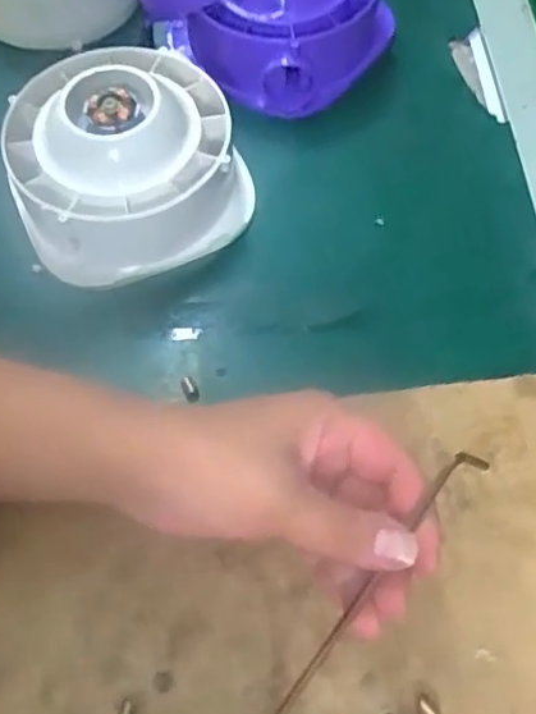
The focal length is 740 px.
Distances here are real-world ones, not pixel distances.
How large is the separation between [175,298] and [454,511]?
194 mm

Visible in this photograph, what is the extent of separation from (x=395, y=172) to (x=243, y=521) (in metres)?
0.257

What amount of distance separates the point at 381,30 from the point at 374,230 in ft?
0.515

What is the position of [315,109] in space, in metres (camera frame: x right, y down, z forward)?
(0.032, -0.166, 0.497)

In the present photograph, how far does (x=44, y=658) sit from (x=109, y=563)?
0.162 ft

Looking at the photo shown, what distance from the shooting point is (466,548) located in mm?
359

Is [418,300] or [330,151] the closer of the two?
[418,300]

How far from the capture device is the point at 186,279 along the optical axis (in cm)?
44.0

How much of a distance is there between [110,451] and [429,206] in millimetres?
252

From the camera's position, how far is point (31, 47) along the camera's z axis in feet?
1.755

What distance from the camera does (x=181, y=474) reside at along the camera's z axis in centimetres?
29.9

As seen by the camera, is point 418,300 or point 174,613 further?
point 418,300

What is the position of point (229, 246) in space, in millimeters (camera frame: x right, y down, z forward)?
(-23, -67, 449)

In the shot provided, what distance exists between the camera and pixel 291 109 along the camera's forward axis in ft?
1.630

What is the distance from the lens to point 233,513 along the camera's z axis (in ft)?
0.971

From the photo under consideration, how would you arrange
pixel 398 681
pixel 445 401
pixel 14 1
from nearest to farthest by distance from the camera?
1. pixel 398 681
2. pixel 445 401
3. pixel 14 1

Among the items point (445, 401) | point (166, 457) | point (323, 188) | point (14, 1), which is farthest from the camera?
point (14, 1)

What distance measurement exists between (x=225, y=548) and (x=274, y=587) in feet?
0.097

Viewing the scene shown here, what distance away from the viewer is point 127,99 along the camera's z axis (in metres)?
0.420

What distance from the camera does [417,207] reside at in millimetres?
450

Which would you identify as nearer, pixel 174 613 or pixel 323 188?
pixel 174 613

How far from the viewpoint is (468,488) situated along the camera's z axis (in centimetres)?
36.9

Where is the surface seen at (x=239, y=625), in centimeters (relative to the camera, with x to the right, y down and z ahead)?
(-1.3, 12.5, 34.5)
